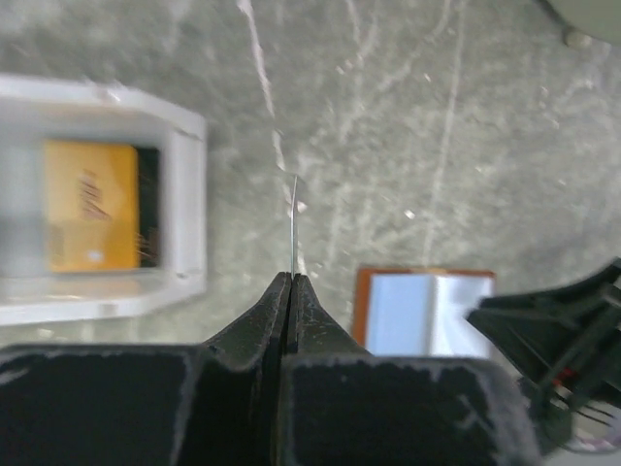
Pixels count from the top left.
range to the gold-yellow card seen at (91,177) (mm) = 251
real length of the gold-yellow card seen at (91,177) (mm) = 85
